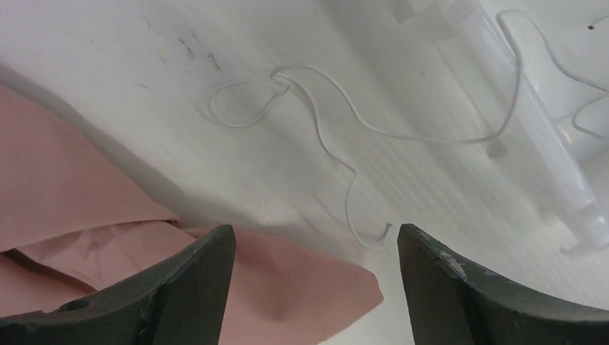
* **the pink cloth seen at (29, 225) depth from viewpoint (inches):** 7.5
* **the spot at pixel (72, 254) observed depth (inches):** 8.1
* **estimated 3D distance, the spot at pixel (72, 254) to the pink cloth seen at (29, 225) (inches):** 1.1
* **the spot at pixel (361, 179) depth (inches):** 8.5
